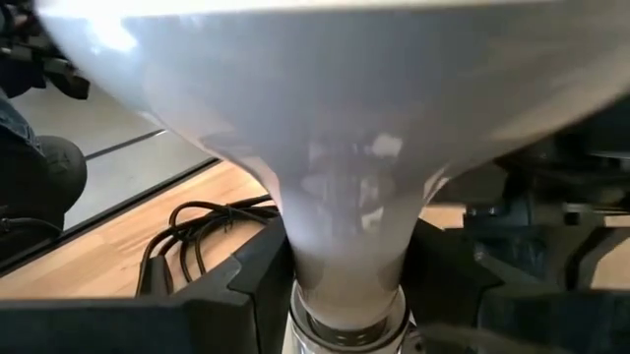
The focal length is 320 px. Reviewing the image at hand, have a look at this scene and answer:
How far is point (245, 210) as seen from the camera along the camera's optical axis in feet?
0.84

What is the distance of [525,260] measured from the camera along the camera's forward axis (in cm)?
15.2

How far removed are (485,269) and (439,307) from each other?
0.02 m

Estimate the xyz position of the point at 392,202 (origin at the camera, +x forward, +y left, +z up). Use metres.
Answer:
(0.065, -0.016, -0.005)

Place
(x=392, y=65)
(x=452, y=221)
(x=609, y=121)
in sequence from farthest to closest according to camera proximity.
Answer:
(x=452, y=221) → (x=609, y=121) → (x=392, y=65)

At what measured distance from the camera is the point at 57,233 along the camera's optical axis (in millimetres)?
231

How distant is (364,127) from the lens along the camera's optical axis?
0.162ft

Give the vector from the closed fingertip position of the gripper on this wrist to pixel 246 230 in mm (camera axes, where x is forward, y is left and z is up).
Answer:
(131, 62, -21)

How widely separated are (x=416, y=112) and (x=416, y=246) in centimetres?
4.8

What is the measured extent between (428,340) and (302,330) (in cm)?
3.9

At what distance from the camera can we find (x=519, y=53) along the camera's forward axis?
0.132 feet

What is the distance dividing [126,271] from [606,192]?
0.26 m

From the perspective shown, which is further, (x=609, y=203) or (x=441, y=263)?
(x=609, y=203)

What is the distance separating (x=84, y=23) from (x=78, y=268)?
0.706 feet

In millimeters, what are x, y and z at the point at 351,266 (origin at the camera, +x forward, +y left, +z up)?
(77, -9, -22)

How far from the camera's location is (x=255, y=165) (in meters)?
0.06

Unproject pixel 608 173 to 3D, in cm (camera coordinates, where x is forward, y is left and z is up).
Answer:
(13.5, -12.4, 0.2)

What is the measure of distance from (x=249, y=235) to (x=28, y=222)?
14.8 centimetres

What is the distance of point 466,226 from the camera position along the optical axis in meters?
0.17

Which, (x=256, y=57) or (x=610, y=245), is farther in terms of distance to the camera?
(x=610, y=245)

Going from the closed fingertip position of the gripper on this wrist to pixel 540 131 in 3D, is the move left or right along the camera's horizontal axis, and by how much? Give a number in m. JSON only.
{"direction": "right", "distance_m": 0.027}

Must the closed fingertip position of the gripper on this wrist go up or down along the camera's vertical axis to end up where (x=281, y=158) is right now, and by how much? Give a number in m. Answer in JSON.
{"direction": "up", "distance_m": 0.022}

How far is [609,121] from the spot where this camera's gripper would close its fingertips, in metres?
0.12

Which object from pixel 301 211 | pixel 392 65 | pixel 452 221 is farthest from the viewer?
pixel 452 221

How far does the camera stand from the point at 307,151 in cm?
5.5

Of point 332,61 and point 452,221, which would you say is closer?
point 332,61

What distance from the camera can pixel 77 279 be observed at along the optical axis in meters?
0.20
